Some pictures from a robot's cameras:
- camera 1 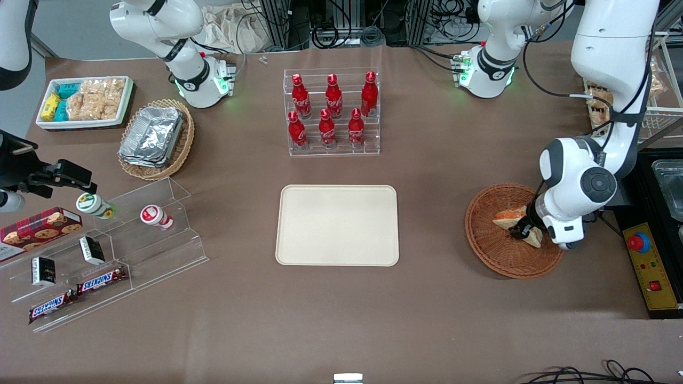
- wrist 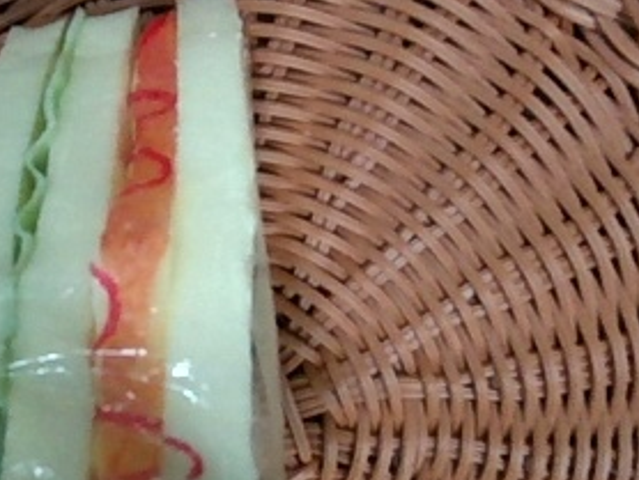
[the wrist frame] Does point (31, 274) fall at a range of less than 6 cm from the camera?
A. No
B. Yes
A
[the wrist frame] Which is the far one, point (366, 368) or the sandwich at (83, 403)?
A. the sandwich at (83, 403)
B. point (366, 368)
B
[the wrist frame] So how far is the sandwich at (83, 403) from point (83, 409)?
0.1 cm
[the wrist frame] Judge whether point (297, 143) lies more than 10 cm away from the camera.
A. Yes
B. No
A
